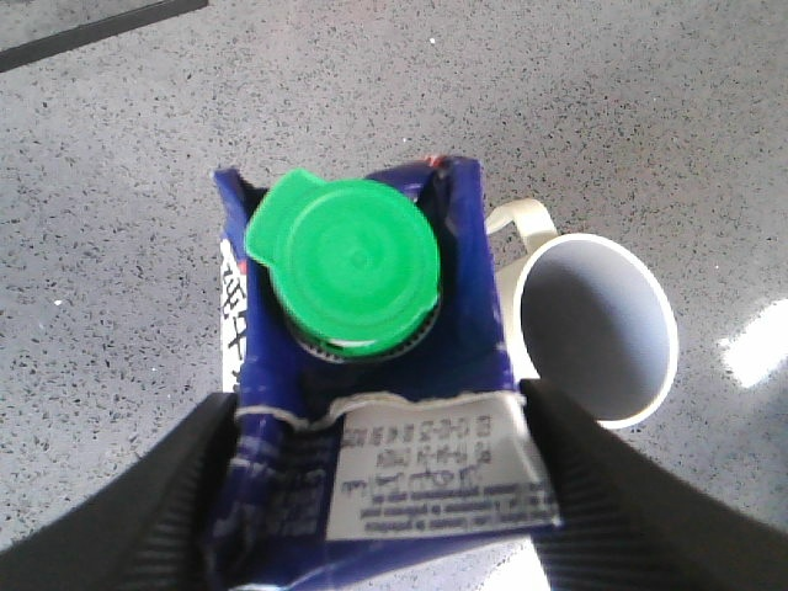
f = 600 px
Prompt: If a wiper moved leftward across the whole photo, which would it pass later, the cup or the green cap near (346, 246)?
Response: the green cap

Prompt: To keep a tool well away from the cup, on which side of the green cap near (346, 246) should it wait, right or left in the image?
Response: left

